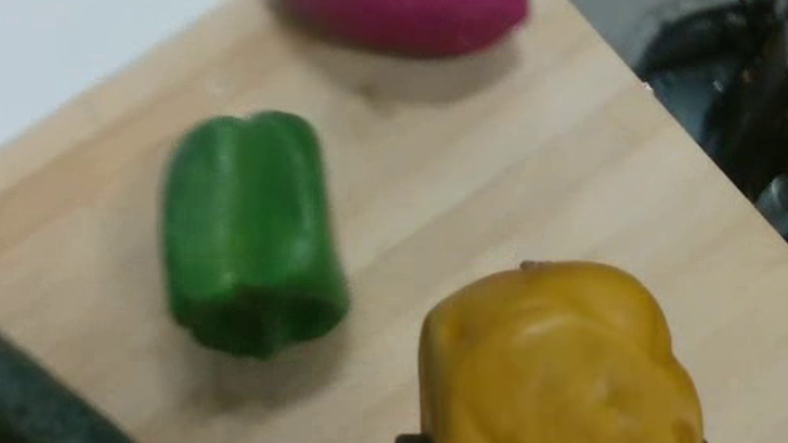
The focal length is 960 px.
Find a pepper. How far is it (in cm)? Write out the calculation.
Location: (251, 261)
Opposite edges: (223, 117), (269, 358)
Apparent size = √((269 - 223)² + (358 - 117)²) = 245 px
True size ≈ 9.0 cm
Depth = focal length × true size / apparent size = 960 × 9.0 / 245 = 35.3 cm
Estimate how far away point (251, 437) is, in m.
0.380
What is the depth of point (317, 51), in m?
0.424
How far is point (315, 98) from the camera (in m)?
0.418
